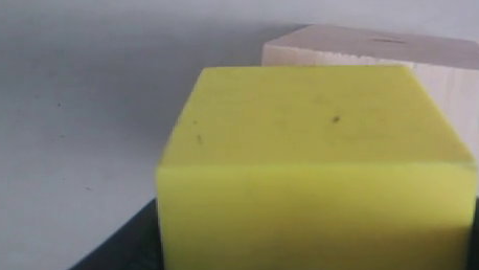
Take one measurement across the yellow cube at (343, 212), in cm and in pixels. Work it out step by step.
Actual span ≈ 5.5 cm
Edges: (158, 212), (474, 212)
Span in the image = 474 - 158 = 316 px
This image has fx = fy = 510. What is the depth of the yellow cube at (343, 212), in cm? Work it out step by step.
Distance = focal length * actual span / span in the image = 510 * 5.5 / 316 = 8.9 cm
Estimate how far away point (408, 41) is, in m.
0.23
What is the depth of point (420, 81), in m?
0.17
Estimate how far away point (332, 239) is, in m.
0.09
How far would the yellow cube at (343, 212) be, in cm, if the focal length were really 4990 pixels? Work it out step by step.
Distance = focal length * actual span / span in the image = 4990 * 5.5 / 316 = 86.9 cm
